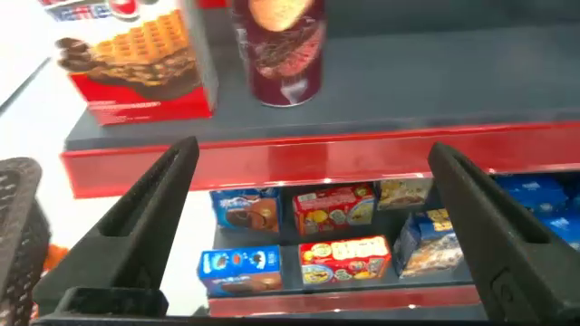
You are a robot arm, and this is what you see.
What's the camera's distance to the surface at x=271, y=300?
48.9 cm
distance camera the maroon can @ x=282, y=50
19.5 cm
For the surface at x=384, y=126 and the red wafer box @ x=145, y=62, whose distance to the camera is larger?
the surface at x=384, y=126
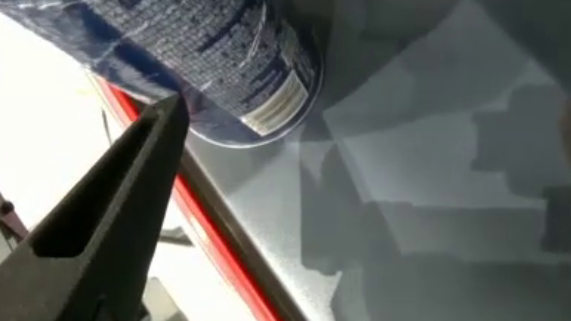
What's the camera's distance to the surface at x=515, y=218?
19.0 cm
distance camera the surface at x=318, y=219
20.7 cm
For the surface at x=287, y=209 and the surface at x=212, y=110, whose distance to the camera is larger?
the surface at x=287, y=209
